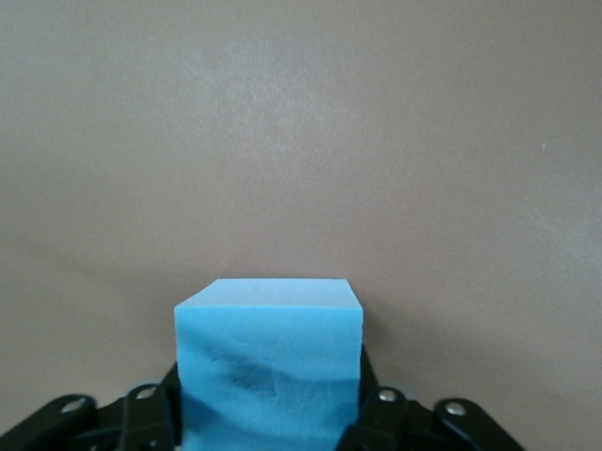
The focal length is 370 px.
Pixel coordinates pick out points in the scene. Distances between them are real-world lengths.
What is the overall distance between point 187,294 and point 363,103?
4.92 inches

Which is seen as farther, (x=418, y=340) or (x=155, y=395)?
(x=418, y=340)

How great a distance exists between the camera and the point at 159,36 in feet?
0.58

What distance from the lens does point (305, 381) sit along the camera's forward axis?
0.12 metres

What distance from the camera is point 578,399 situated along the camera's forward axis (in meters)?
0.17

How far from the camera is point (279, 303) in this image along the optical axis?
0.12m

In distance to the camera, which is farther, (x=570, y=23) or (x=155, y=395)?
(x=570, y=23)

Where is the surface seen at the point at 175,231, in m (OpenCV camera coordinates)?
(-0.062, 0.002, 0.177)

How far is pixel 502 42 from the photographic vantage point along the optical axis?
17.1 centimetres

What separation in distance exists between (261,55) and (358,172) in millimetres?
73

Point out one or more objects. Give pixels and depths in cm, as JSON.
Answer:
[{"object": "blue block", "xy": [270, 361], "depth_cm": 12.1}]

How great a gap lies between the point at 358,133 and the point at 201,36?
0.294 feet

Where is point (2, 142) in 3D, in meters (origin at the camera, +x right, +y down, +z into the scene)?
(-0.149, -0.042, 0.178)

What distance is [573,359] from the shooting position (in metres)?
0.17

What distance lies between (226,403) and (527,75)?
193 mm

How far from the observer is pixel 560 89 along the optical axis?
170mm

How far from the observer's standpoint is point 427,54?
17.2cm
